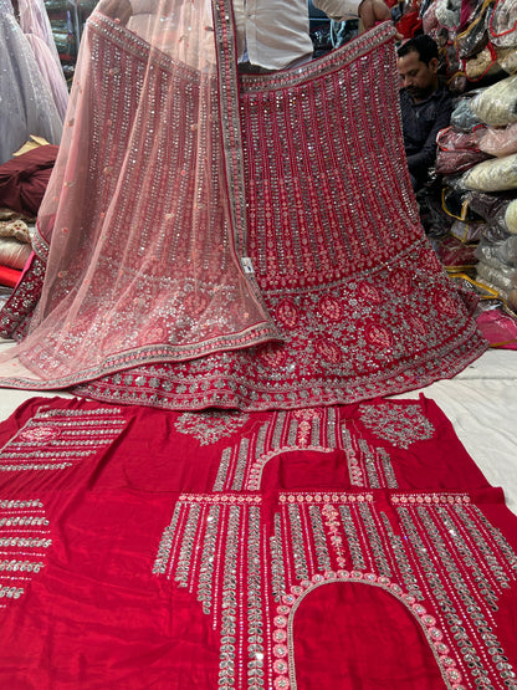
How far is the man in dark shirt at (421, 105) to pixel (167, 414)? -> My estimate is 2.39 m.
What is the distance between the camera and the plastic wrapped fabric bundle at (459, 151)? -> 3.71 m from the camera.
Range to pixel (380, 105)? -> About 3.04 m.
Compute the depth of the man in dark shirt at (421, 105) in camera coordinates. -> Roughly 4.13 m.
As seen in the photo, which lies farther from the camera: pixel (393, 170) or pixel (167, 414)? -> Pixel (393, 170) is deeper.
